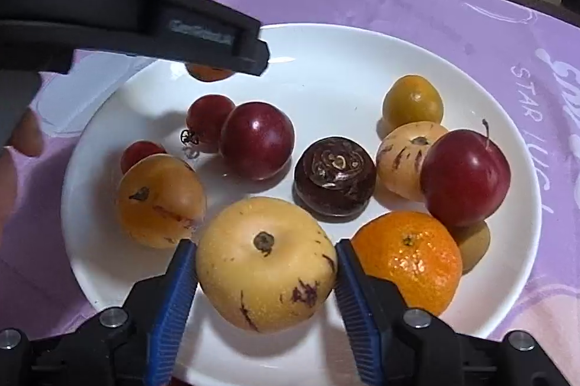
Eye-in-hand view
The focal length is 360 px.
> Find which of the orange fruit near 409,249 and the white plate lies farther from the camera. Reply in plain English.
The white plate is further.
> How broad is the yellow fruit near 267,262? Reply in plain English.
Approximately 41 millimetres.
> So how far away from us is the dark brown fruit near 336,174 in this picture? Reply in plain English.
About 173 millimetres from the camera.
> Quick check: how far is the yellow fruit near 267,262 from the white plate near 329,78? Reply in plain English.
roughly 191 millimetres
> How far apart are the orange fruit near 409,249 and the dark brown fruit near 336,174 in real space, point to point? Reply in plain English.
About 61 millimetres.
